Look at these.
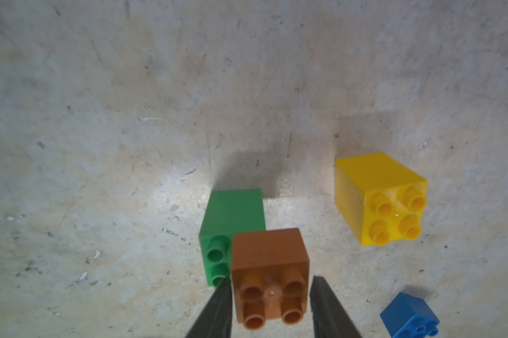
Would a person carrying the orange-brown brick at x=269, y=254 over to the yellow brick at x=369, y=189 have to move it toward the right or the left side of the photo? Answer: right
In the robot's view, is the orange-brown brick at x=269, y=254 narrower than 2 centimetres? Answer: no
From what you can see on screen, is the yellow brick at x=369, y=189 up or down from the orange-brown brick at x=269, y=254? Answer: up
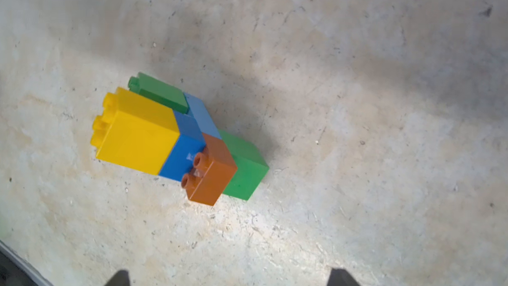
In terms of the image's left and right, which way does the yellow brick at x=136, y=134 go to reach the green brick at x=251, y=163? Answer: right
